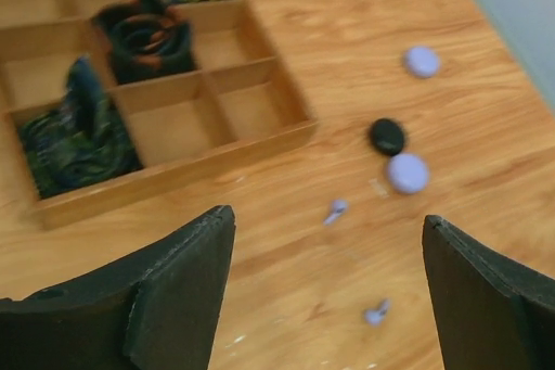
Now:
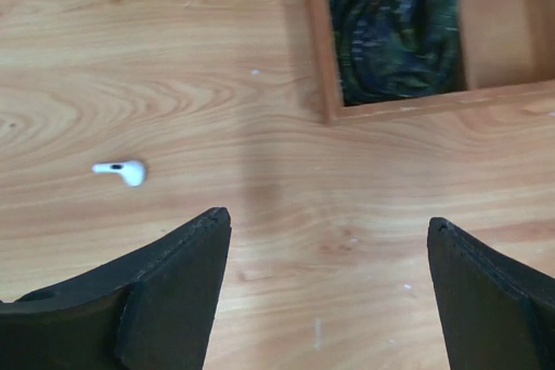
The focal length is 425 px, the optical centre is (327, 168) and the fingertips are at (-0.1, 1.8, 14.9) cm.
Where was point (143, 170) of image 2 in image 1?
out of view
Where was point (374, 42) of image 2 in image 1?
[53, 147]
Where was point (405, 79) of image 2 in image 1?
[83, 167]
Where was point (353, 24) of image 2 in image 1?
[39, 142]
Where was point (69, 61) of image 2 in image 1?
out of view
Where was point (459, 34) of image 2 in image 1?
[130, 135]
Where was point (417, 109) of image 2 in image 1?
[106, 189]
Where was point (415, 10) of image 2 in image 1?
[78, 120]
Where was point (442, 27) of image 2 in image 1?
[98, 126]
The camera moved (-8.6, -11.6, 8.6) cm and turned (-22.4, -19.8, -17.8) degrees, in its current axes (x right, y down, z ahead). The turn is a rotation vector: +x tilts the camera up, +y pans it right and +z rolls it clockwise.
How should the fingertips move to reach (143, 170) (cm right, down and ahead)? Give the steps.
Same point in image 1: out of view, so can't triangulate
Estimated depth ≈ 27.6 cm
Right of the camera = (x - centre x) * depth / focal length = (143 - 327) * 27.6 / 425 = -11.9 cm
Down from the camera = (y - centre y) * depth / focal length = (170 - 168) * 27.6 / 425 = 0.1 cm
From the fingertips = (right, down, depth) - fingertips = (-11.9, 0.1, 27.6) - (-0.1, 1.8, 14.9) = (-11.8, -1.7, 12.7) cm
Between the fingers? no
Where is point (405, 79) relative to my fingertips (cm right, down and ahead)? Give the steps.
Same point in image 1: (83, 167)
Lens distortion: small
Corrected for the turn = (83, 167) rotated by (22.4, 19.8, 17.8) degrees = (273, -50)
Disparity in x = 273 - 405 = -132 px
Pixels from centre = 273 - 327 = -54 px
Depth = (focal length * move right - pixels from centre * move ahead) / disparity = (425 * (-8.6) - (-54) * 8.6) / (-132) = (-3655 - (-464.4)) / (-132) = -3190.6 / (-132) = 24.2 cm
Right of the camera = (x - centre x) * depth / focal length = (405 - 327) * 24.2 / 425 = 4.4 cm
Down from the camera = (y - centre y) * depth / focal length = (79 - 168) * 24.2 / 425 = -5.1 cm
From the fingertips = (right, down, depth) - fingertips = (4.4, -5.1, 24.2) - (-0.1, 1.8, 14.9) = (4.5, -6.9, 9.3) cm
Between the fingers? no
